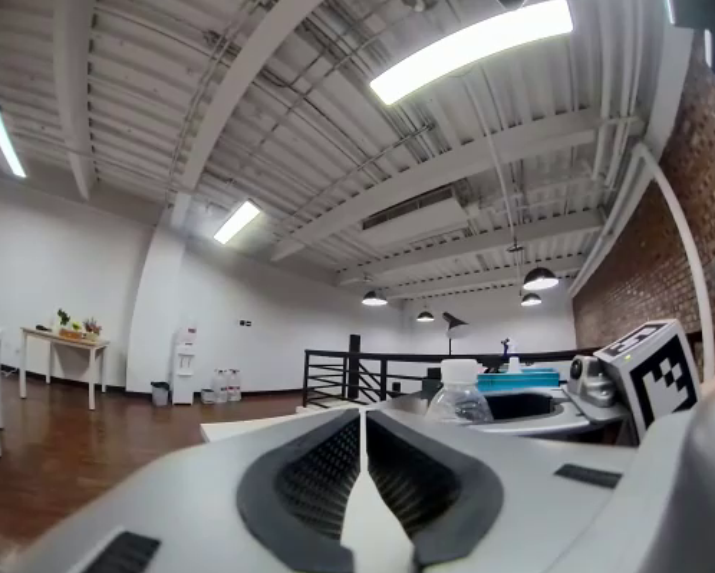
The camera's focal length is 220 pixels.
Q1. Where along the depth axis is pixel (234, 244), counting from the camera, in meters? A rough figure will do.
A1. about 3.24 m

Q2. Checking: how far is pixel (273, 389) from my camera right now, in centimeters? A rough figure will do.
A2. about 334 cm

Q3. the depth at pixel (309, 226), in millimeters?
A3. about 3047 mm

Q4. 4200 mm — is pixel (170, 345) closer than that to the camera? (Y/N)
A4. Y

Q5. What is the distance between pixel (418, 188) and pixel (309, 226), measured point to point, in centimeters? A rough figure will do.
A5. about 164 cm

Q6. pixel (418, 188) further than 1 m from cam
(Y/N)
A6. Y

